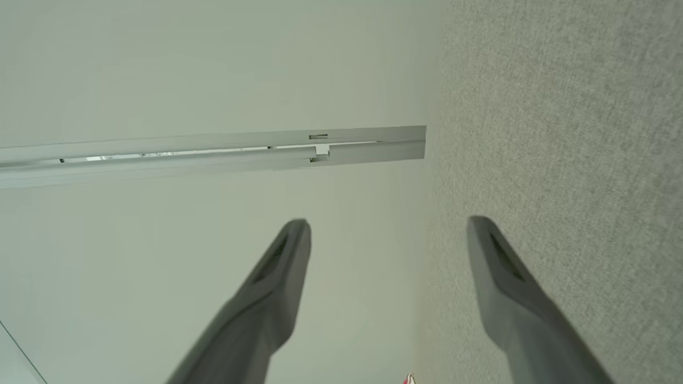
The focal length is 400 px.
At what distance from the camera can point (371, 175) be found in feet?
2.623

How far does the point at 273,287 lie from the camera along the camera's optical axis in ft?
0.282

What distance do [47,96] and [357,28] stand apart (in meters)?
0.526

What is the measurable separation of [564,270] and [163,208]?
2.447 ft

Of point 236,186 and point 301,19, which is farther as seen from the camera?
point 236,186

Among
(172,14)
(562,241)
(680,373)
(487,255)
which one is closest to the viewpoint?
(487,255)

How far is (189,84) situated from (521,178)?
62.7cm

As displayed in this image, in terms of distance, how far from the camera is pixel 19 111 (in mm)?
693

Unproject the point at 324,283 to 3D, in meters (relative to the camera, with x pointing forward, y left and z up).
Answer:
(0.933, 0.038, -0.218)

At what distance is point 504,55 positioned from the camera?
211 mm

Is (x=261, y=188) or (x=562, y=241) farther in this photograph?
(x=261, y=188)

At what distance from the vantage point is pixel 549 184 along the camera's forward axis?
0.176 metres

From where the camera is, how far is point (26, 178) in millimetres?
705

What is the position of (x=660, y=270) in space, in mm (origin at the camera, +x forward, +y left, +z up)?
(119, -105, -26)

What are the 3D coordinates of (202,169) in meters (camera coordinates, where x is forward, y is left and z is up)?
(0.747, 0.252, 0.041)

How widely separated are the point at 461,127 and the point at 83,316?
91.0cm

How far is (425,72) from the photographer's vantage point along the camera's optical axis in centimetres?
69.5

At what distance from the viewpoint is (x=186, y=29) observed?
2.121 ft

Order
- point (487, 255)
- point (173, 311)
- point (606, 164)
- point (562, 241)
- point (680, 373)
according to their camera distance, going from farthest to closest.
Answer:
1. point (173, 311)
2. point (562, 241)
3. point (606, 164)
4. point (680, 373)
5. point (487, 255)

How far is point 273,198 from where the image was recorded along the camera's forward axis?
80.0 centimetres

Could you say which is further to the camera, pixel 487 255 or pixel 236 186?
pixel 236 186

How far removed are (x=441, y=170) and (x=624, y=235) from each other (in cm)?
21.4

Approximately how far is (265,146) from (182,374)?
2.320 feet
